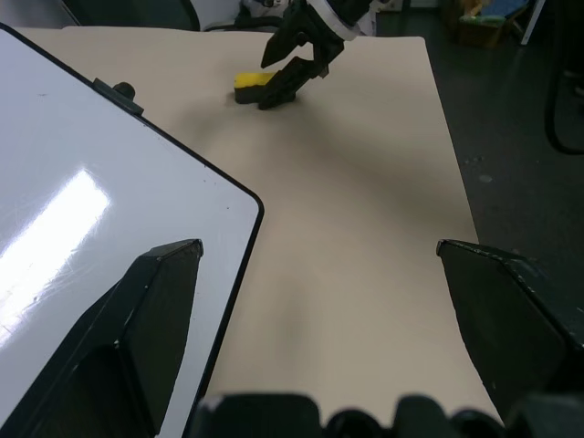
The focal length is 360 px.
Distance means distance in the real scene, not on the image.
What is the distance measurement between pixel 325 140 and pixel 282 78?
0.09m

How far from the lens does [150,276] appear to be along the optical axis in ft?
0.23

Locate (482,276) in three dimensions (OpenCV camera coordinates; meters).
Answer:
(0.043, 0.013, 0.081)

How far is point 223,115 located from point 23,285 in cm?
26.7

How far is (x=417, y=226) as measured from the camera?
0.878 feet

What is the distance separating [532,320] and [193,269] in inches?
3.10

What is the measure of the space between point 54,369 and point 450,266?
91mm

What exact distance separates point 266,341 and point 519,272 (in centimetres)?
15.4

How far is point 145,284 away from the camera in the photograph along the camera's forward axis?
6.8 cm

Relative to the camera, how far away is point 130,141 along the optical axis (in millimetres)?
225

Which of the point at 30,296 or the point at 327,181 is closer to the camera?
the point at 30,296

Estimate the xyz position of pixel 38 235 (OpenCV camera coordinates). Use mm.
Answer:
(-117, 7, 163)

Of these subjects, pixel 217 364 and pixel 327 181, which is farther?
pixel 327 181

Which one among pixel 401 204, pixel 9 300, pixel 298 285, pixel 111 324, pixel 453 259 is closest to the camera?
pixel 111 324

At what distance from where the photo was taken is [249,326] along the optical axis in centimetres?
20.6

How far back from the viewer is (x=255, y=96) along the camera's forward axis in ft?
1.28

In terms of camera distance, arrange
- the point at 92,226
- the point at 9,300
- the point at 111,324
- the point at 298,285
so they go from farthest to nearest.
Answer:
the point at 298,285 > the point at 92,226 > the point at 9,300 > the point at 111,324

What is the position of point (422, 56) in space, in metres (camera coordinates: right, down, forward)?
(0.173, -0.220, 0.476)

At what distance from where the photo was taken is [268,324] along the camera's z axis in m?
0.21

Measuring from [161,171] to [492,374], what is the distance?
20.9cm

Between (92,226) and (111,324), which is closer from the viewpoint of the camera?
(111,324)

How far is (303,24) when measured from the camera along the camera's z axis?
12.78 inches

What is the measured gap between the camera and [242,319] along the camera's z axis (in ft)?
0.68
